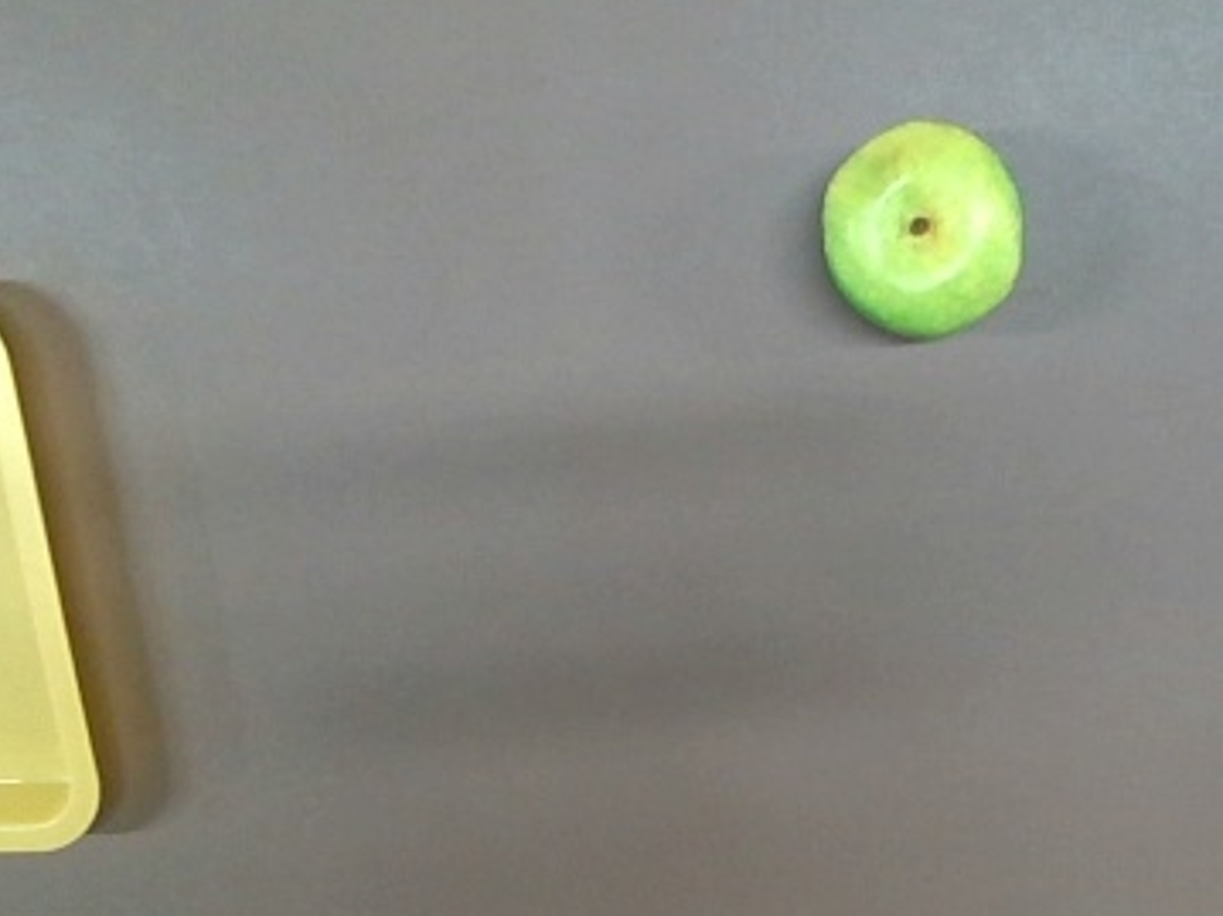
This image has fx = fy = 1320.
- How wide is the green apple, so I know how far to open the claw?
- ~0.074 metres
